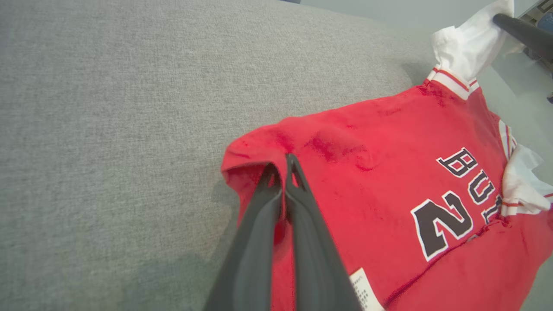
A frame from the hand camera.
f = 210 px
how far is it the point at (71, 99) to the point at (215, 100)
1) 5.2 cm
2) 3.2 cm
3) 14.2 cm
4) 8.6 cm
4)
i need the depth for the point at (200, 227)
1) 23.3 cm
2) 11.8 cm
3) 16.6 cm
2)
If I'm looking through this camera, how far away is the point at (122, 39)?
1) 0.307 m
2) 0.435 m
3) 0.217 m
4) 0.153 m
4)
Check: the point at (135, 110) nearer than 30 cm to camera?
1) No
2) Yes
2)
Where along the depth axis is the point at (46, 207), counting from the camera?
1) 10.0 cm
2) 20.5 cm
1)
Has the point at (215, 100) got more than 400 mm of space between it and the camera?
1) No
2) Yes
1)
